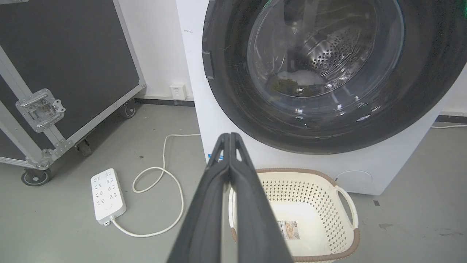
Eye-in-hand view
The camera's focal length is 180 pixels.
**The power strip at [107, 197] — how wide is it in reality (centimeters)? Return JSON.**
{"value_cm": 10.4}

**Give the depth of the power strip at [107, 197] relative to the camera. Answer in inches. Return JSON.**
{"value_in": 25.7}

